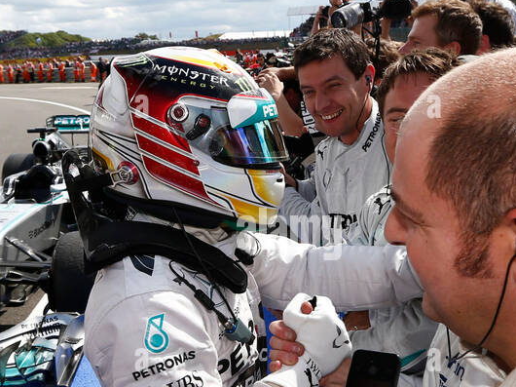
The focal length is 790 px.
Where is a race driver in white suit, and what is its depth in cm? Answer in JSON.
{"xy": [211, 322], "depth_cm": 119.8}
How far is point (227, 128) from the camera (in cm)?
126.7
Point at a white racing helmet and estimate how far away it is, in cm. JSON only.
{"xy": [188, 136], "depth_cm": 125.0}
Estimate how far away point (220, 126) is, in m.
1.264
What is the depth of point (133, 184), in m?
1.269
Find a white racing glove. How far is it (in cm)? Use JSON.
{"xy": [313, 344], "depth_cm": 124.2}
